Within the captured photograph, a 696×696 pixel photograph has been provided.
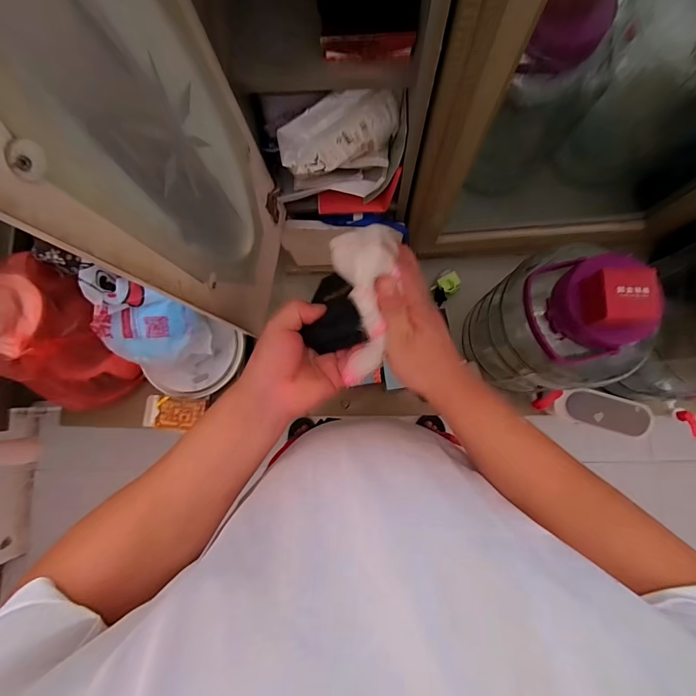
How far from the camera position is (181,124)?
0.29 meters

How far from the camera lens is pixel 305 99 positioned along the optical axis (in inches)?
18.21

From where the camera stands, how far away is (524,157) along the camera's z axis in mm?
748

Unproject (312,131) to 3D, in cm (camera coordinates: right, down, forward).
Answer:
(-4.5, -27.7, 46.6)

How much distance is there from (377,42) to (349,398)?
23.50 inches

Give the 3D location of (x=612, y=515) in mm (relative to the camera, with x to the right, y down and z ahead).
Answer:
(214, 135, 293)

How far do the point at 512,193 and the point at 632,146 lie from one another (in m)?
0.27

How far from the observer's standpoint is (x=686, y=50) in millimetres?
645

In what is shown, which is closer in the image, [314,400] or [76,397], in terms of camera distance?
[314,400]

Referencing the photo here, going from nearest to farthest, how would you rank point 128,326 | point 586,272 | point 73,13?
1. point 73,13
2. point 586,272
3. point 128,326

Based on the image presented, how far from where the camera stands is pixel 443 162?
475mm

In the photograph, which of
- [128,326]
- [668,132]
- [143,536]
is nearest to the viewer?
[143,536]

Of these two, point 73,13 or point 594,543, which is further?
point 594,543

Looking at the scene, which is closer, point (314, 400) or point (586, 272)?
point (314, 400)

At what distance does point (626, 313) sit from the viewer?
15.98 inches

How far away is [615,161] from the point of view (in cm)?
80.5

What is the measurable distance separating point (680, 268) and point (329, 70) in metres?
0.54

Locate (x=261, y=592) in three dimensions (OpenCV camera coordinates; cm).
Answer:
(-4.5, 12.8, 19.1)

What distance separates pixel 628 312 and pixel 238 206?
454 mm

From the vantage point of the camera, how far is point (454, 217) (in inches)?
31.75

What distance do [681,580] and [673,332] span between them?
402 millimetres

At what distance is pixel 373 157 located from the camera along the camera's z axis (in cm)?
52.5

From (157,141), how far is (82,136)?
0.07 m
